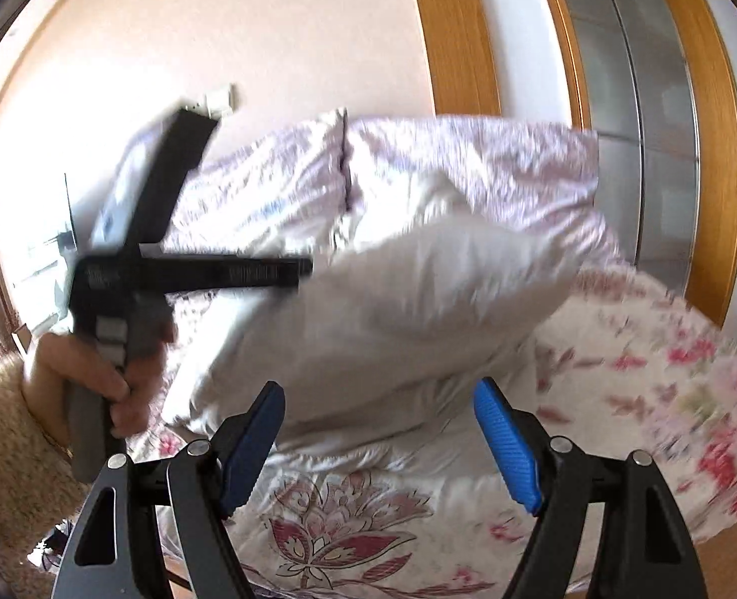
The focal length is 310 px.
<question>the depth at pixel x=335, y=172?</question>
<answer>58.1 centimetres.</answer>
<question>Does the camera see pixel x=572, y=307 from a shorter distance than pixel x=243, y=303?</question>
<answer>No.</answer>
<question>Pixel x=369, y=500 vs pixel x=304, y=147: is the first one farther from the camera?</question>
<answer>No.</answer>
